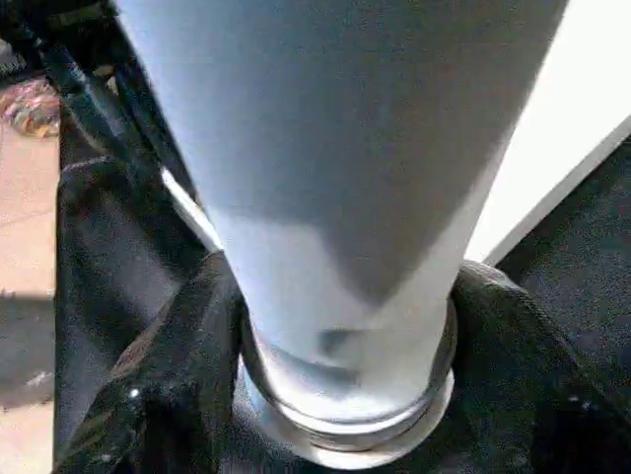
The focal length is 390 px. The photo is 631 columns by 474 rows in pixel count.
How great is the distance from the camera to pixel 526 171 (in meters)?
0.149

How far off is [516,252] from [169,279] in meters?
0.129

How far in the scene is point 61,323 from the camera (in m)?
0.142

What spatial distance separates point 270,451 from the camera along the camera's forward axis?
121 mm

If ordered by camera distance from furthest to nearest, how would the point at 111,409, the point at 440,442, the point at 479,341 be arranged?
the point at 440,442, the point at 479,341, the point at 111,409

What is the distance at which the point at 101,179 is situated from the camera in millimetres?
181

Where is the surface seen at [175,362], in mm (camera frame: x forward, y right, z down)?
(63, -22, 20)

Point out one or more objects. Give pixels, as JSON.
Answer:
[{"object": "upright leg", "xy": [345, 197]}]

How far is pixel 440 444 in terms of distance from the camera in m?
0.115

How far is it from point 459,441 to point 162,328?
9.5 centimetres

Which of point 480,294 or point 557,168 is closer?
point 480,294

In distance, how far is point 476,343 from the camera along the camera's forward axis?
7.9 cm

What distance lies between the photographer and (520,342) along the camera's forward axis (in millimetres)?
68

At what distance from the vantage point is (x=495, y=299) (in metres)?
0.076

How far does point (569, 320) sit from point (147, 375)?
12.7 centimetres

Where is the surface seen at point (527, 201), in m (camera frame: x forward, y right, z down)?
(0.143, 0.079, -0.015)

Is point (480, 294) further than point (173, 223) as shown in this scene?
No

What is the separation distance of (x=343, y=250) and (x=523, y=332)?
4.1 centimetres
